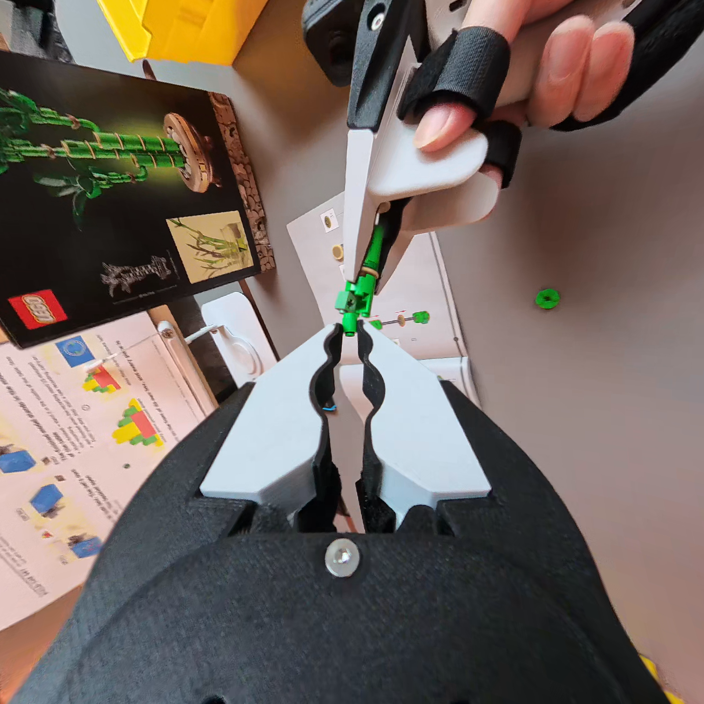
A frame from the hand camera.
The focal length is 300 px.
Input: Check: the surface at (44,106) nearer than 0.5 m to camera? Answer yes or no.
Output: Yes.
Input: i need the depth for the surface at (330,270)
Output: 0.357 m.
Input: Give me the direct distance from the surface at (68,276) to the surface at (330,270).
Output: 0.239 m.
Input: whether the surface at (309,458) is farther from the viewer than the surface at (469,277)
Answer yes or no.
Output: No.
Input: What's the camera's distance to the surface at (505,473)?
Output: 0.068 m.
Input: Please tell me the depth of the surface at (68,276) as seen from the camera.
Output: 0.242 m.
